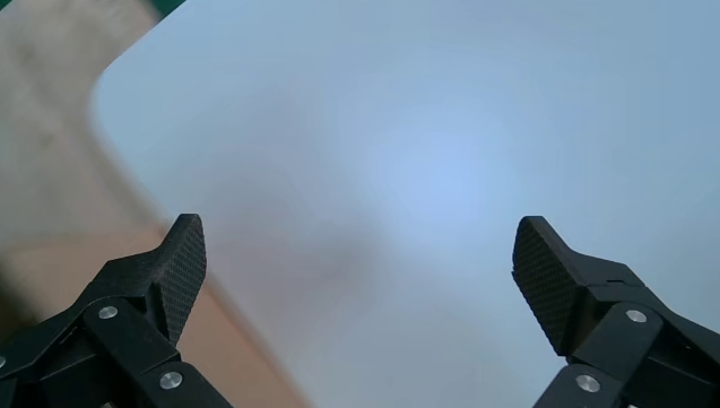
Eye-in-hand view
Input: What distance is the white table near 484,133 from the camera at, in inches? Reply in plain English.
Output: I'd estimate 14.2 inches.
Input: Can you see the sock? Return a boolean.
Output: False
